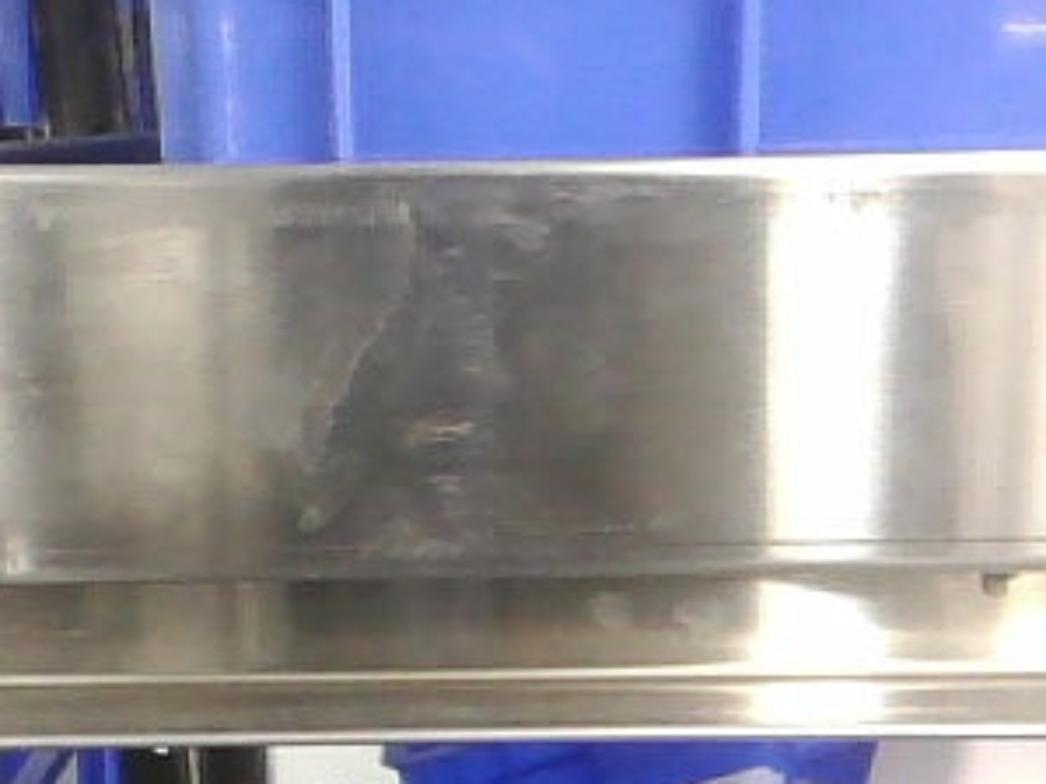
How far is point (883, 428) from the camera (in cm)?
28.5
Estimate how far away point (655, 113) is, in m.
0.288
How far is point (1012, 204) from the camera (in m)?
0.279
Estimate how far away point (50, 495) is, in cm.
29.0
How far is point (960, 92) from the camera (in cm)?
28.9
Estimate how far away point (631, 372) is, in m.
0.285
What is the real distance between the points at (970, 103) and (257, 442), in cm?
13.3
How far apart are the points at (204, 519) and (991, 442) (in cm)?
13.3
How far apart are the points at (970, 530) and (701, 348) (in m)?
0.056
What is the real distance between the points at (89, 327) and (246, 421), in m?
0.030
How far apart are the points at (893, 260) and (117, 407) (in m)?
0.130
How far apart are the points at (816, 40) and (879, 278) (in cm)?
4.2
